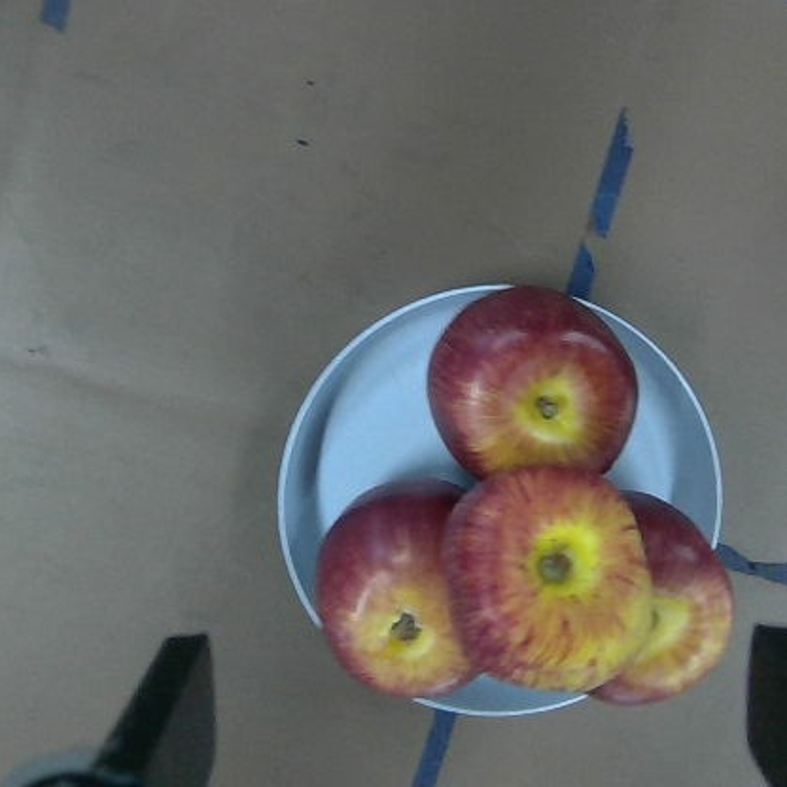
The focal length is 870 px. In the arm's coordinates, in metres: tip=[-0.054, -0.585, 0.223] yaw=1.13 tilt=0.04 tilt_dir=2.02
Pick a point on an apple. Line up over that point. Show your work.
Apple: at (530, 375)
Going straight down, the gripper lands at: (430, 440)
Gap right in the image ≈ 0.033 m
Gap up in the image ≈ 0.034 m
Image right, in the arm's axes = (cos(yaw), sin(yaw)) = (cos(1.13), sin(1.13)) = (0.427, 0.904)
Image up, in the arm's axes = (-sin(yaw), cos(yaw)) = (-0.904, 0.427)
Move = gap right × image right + gap up × image up = 0.033 × (0.427, 0.904) + 0.034 × (-0.904, 0.427) = (-0.017, 0.044) m
Goal = tip + move = (-0.054, -0.585) + (-0.017, 0.044) = (-0.071, -0.541) m
Distance to move = √((-0.017)² + 0.044²) = 0.047 m
Already lined up (within 0.02 m)? 0.047 ≥ 0.02, so no
